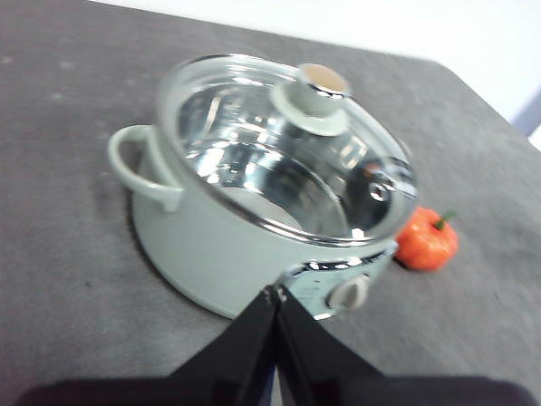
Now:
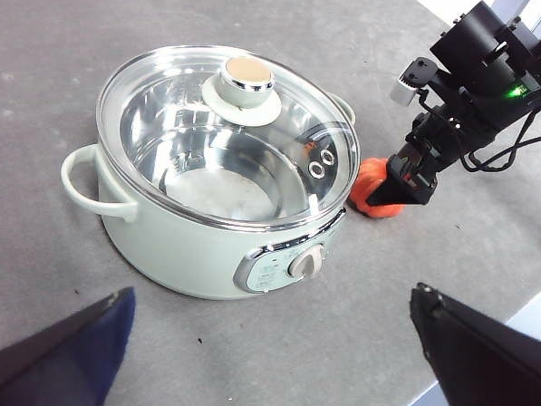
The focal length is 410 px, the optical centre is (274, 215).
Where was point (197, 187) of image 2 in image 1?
hidden
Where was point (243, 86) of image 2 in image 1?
[317, 91]
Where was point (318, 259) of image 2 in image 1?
[363, 291]
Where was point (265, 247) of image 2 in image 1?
[307, 264]
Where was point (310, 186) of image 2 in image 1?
[352, 218]
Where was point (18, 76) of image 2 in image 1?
[75, 67]
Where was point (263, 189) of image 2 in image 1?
[297, 220]
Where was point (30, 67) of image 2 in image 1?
[88, 62]
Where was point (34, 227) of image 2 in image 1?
[59, 208]
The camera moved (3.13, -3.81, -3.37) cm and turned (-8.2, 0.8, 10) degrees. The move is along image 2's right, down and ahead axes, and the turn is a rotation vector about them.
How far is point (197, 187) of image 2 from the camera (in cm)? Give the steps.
Same point in image 1: hidden, so can't triangulate
Depth ≈ 49.2 cm
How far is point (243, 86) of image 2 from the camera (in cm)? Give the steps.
Same point in image 1: (317, 91)
Lens distortion: small
Corrected for the turn = (317, 91) rotated by (8.2, -0.8, -10) degrees = (285, 18)
Parallax in y = 18 − 86 = -68 px
Pixels from centre = 18 − 215 = -197 px
Depth = (focal length × move down − pixels from centre × move ahead) / parallax = (410 × (-3.81) − (-197) × (-3.37)) / (-68) = (-1562.1 − 663.89) / (-68) = -2225.99 / (-68) = 32.7 cm
